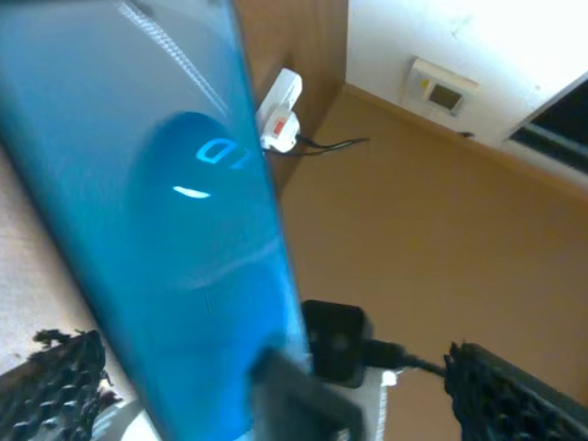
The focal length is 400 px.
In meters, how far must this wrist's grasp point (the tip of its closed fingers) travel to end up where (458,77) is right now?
0.737

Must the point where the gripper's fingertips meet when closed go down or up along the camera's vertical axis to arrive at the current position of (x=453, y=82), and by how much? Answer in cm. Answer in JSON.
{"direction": "up", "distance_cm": 27.9}

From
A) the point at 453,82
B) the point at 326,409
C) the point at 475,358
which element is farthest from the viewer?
the point at 453,82

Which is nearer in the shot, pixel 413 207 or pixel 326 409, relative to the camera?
pixel 326 409

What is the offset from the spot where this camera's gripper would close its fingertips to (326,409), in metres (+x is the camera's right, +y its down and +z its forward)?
(0.016, 0.042, 0.063)

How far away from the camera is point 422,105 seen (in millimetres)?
853

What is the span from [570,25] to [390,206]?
1.624 ft

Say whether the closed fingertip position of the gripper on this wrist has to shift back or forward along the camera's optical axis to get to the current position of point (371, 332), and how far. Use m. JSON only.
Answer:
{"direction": "forward", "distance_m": 0.138}

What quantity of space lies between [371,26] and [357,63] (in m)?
0.149

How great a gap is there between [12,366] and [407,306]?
2.425ft

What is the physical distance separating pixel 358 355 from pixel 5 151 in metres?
0.236

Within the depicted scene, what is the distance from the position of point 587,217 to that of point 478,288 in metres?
0.286

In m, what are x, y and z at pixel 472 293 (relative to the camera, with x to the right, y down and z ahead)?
(0.389, 0.159, 0.876)

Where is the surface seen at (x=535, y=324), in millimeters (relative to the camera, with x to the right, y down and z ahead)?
(514, 220, 851)

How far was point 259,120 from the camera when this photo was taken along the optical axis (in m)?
0.548

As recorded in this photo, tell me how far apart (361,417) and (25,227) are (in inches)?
9.91

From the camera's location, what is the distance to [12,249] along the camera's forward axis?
0.890 ft

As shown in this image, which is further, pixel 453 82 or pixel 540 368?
pixel 540 368

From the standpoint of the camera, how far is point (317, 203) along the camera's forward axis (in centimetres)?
94.0

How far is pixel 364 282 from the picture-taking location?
898 millimetres

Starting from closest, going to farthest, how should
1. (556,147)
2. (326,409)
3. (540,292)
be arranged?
(326,409) → (556,147) → (540,292)

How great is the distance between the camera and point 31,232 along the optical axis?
278 mm

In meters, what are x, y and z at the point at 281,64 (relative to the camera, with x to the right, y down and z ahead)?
(-0.018, -0.214, 0.543)

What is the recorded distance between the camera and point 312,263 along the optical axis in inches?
35.97

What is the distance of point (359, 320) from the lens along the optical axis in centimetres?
23.4

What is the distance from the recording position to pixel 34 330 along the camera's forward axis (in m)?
0.337

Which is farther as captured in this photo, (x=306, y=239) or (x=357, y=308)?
(x=306, y=239)
